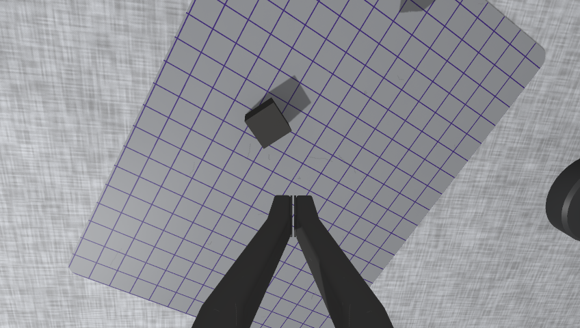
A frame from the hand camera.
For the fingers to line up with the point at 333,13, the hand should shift 0.03 m right.
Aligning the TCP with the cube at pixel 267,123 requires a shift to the left.
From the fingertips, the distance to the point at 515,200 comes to 0.29 m.
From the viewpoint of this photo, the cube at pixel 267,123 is 0.25 m away.
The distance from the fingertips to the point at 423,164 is 0.20 m.
